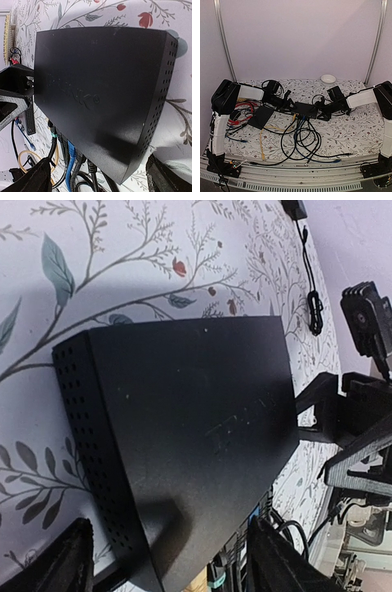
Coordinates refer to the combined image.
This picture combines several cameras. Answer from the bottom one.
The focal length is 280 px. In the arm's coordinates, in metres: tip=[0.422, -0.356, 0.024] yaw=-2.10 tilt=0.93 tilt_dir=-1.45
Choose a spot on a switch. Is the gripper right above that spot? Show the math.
Switch: pixel (180, 421)
Where the gripper would land: (170, 532)
Gap right in the image ≈ 0.002 m
Gap up in the image ≈ 0.042 m
Image right, in the arm's axes = (cos(yaw), sin(yaw)) = (cos(-2.10), sin(-2.10)) = (-0.505, -0.863)
Image up, in the arm's axes = (-sin(yaw), cos(yaw)) = (0.863, -0.505)
Move = gap right × image right + gap up × image up = 0.002 × (-0.505, -0.863) + 0.042 × (0.863, -0.505) = (0.035, -0.023) m
New position = tip + move = (0.422, -0.356) + (0.035, -0.023) = (0.457, -0.379) m
Length of the move = √(0.035² + (-0.023)²) = 0.042 m
Lined up (within 0.02 m)? 0.042 ≥ 0.02, so no
